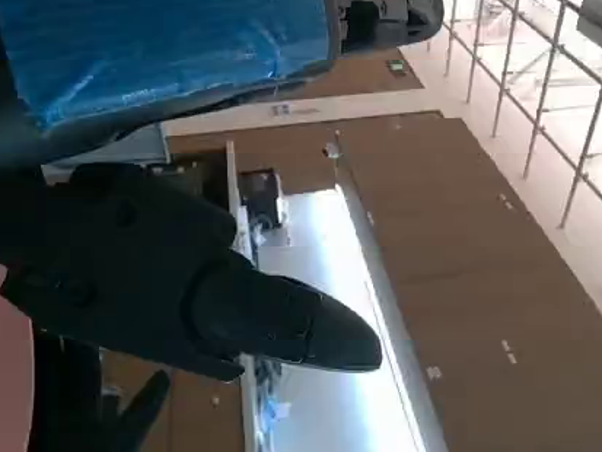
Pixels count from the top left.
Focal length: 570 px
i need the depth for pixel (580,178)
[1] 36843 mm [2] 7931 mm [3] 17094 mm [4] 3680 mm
4
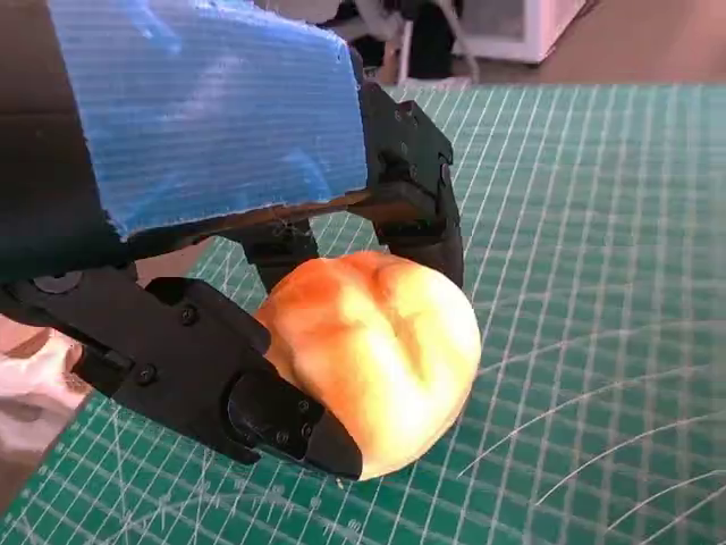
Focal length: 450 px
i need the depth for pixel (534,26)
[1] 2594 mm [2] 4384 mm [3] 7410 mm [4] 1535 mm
4
